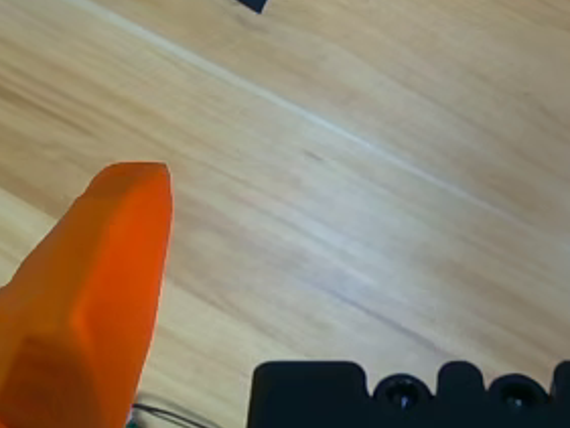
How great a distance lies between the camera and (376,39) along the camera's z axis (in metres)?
0.321

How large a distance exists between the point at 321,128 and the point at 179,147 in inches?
2.44

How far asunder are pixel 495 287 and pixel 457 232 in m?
0.027

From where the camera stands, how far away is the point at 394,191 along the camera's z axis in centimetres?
32.5

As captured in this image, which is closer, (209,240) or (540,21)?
(540,21)

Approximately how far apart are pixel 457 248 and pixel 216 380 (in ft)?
0.384

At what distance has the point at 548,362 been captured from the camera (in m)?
0.317

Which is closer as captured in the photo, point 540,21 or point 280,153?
point 540,21

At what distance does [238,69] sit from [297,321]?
108 millimetres

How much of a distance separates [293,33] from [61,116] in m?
0.109

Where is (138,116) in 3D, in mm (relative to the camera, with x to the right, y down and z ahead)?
(-62, -42, 348)

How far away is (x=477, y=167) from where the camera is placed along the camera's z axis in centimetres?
31.6

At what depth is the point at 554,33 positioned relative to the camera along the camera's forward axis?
11.96 inches

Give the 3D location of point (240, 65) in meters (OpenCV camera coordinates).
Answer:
(-0.018, -0.063, 0.335)

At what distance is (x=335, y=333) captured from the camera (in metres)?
0.336

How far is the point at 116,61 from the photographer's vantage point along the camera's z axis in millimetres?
348

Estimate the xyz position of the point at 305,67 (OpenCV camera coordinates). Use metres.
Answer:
(0.009, -0.061, 0.329)

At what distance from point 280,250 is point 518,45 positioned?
12.9 cm

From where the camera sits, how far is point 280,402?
8.1 cm

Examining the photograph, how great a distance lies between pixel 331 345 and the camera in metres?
0.337
